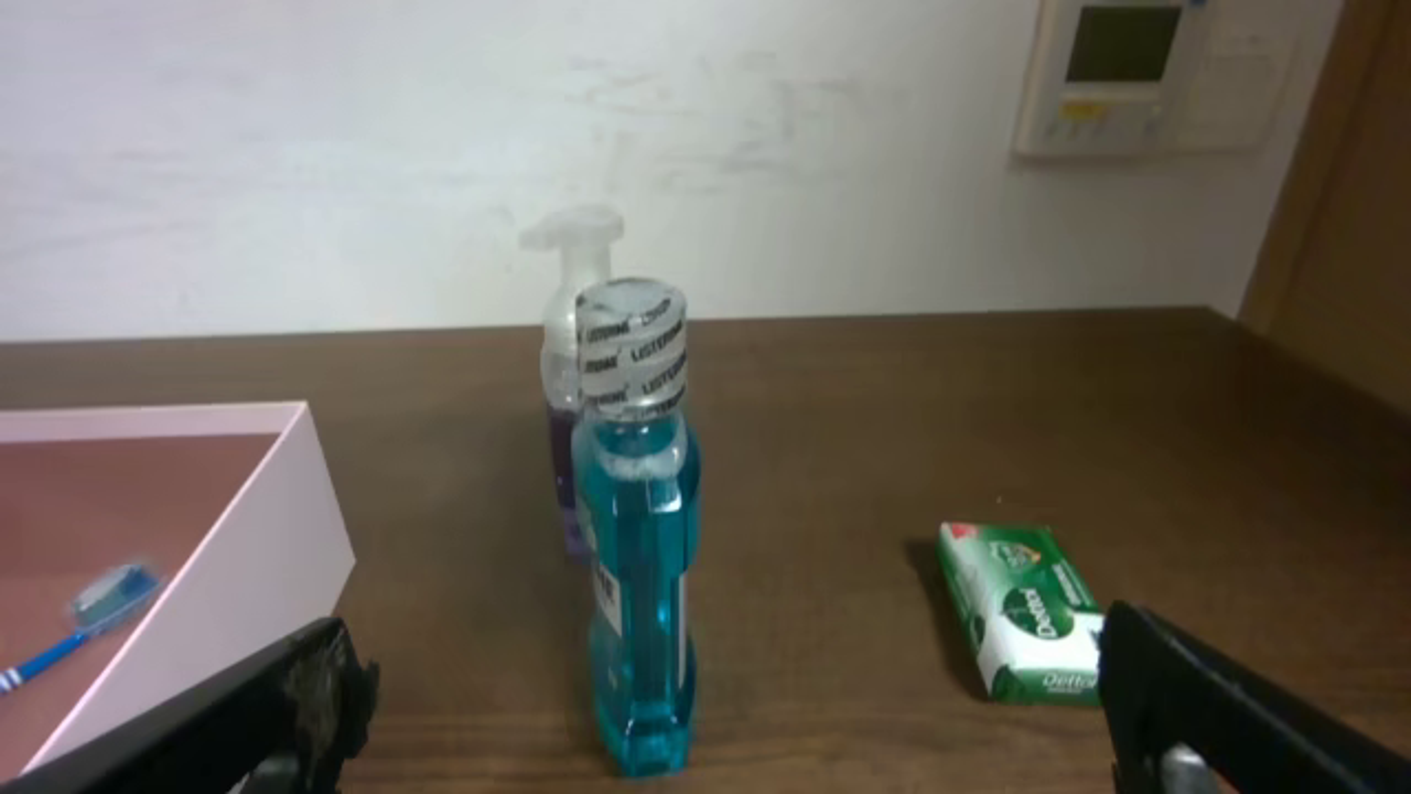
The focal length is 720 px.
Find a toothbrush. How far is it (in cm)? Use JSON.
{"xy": [115, 598], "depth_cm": 31.6}
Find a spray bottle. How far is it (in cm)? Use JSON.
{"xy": [580, 230], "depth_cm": 59.0}
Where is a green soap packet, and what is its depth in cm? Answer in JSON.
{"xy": [1030, 614], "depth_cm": 29.0}
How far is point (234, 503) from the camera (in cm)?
25.3
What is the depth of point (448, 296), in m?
0.611
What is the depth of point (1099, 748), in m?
0.272
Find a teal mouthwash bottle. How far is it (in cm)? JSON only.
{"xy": [633, 440], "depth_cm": 20.4}
